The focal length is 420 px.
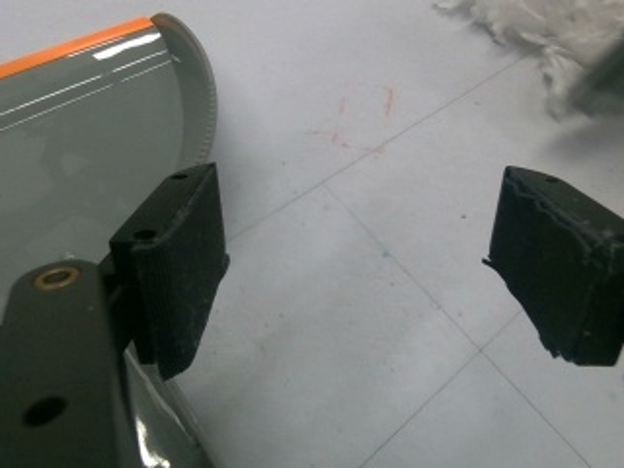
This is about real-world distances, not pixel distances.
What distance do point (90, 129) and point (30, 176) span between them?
0.03 metres

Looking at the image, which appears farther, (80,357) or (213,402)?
(213,402)

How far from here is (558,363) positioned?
0.492ft

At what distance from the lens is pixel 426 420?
0.461 ft

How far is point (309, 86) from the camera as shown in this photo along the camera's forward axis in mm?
213

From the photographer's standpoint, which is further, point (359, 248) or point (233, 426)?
point (359, 248)

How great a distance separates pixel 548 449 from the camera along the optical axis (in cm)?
13.6

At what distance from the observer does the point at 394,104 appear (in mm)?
209

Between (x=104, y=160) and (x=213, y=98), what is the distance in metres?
0.06

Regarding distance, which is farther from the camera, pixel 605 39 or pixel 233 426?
pixel 605 39

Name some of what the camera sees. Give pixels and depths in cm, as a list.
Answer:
- scraps (552, 30): 24.0 cm
- dustpan (28, 166): 18.4 cm

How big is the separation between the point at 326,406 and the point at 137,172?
0.403 feet

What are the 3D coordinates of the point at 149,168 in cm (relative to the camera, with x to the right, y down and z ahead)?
(-7.0, -2.8, 18.5)

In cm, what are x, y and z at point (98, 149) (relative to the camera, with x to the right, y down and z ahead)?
(-9.3, -3.7, 18.9)

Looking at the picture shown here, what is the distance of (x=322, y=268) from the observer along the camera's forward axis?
0.546 feet

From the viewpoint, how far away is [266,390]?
14.4 centimetres

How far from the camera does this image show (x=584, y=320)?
77 mm

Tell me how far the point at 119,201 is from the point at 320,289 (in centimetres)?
9.0
